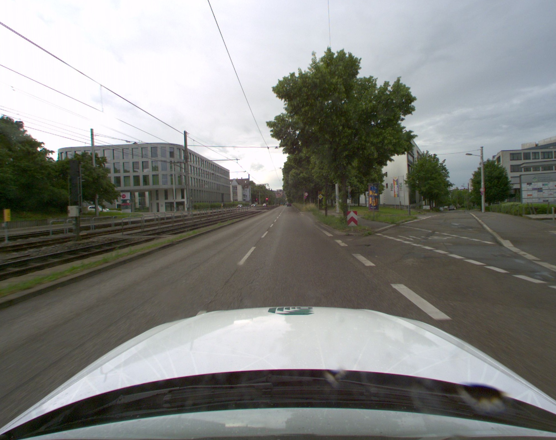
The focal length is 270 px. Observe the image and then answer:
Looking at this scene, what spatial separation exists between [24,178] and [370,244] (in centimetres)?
3572

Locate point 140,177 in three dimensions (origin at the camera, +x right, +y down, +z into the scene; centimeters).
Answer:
(-3515, -1085, 7065)

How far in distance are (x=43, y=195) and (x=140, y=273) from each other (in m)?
32.0

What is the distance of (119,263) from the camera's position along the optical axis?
24.7ft

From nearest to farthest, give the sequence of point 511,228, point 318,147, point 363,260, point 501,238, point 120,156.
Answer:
point 363,260, point 501,238, point 511,228, point 318,147, point 120,156

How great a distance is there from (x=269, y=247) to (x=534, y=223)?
15986mm

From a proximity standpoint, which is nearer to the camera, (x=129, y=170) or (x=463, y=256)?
(x=463, y=256)

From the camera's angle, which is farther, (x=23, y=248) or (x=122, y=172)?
(x=122, y=172)

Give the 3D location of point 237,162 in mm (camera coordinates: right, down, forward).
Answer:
(-5337, -7571, 36032)

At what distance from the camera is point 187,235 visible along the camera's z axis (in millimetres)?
12884

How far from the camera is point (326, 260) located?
23.9ft

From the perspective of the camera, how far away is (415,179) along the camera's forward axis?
201 feet

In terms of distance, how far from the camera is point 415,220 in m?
22.6

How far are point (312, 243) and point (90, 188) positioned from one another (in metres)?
35.3

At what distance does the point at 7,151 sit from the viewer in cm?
3211

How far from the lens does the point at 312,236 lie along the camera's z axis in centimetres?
1230

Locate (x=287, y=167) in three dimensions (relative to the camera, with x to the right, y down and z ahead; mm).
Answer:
(1962, -9967, 51374)

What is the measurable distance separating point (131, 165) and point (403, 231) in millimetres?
73069

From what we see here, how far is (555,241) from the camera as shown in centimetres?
910

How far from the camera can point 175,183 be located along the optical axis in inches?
2853

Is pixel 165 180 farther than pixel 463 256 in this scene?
Yes

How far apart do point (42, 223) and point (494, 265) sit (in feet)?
116

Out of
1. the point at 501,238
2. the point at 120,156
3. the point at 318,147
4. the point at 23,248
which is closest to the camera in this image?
the point at 501,238
